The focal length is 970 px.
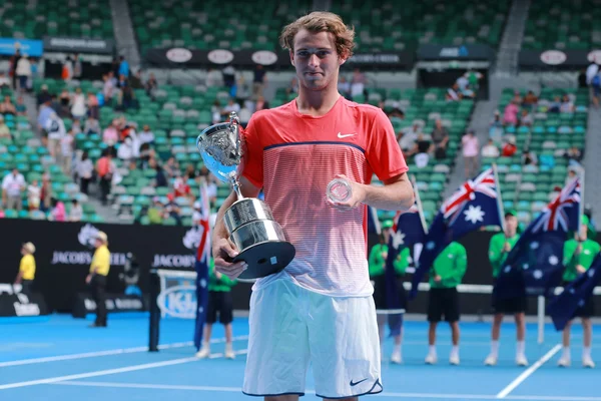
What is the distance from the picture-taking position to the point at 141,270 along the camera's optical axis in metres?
22.5

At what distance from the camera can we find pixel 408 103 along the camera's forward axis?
101 ft

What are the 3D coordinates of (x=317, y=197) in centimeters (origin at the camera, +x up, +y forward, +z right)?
(1, 392, 7)

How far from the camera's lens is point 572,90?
30.6 meters

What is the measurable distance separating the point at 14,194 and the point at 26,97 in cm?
752

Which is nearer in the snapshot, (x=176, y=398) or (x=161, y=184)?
(x=176, y=398)

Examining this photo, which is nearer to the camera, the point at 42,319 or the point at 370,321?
the point at 370,321

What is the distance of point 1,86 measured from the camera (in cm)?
2977

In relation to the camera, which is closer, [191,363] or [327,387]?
[327,387]

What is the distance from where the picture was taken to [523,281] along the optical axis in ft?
45.6

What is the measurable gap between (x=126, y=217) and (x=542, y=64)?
15.2 metres

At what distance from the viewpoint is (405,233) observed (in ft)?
47.8

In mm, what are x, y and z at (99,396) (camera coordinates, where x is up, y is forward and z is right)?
(-1943, 9633, -1993)

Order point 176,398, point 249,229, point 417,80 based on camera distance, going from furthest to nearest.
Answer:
point 417,80, point 176,398, point 249,229

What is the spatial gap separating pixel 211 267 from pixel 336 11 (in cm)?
2457

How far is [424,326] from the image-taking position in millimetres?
21266

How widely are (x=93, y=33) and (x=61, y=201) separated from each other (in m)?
12.4

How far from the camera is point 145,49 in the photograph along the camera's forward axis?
3428 cm

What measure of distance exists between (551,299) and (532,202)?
10288 millimetres

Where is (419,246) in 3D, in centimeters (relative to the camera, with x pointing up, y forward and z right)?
(-71, 1503, 184)

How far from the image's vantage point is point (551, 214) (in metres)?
14.0

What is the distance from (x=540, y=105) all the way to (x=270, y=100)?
338 inches

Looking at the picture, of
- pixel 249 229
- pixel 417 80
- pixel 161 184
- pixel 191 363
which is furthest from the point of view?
pixel 417 80
